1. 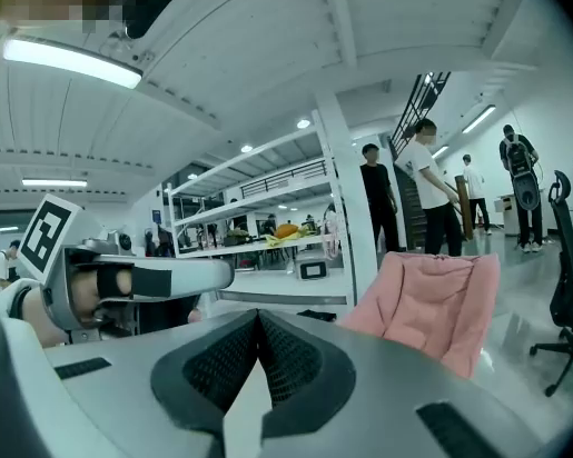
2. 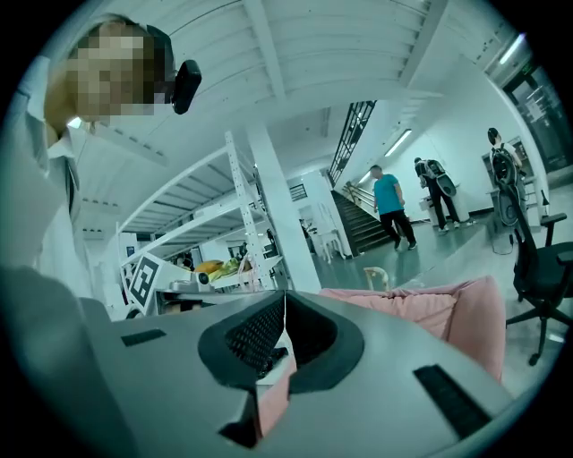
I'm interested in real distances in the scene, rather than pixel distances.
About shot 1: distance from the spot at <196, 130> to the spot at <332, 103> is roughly one hundred ninety-four centimetres
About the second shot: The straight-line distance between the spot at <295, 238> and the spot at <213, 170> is eighty-eight centimetres.
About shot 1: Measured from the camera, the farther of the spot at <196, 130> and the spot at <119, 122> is the spot at <196, 130>.
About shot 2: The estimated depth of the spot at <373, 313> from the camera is six centimetres.
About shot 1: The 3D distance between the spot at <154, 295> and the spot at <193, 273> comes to three centimetres.
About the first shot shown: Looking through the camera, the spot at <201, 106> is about one hundred seventy-one centimetres away.
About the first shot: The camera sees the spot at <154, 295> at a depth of nine centimetres.
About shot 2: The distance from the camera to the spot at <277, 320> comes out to nine centimetres.
